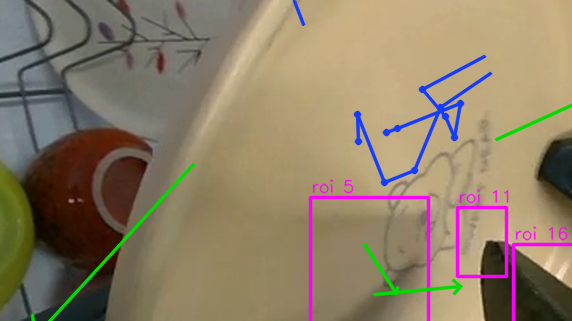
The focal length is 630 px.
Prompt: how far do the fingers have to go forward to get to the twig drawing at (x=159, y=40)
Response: 22 cm

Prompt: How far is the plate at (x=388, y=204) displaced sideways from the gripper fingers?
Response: 1 cm to the right

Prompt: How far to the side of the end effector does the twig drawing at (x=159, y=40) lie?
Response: 12 cm to the left

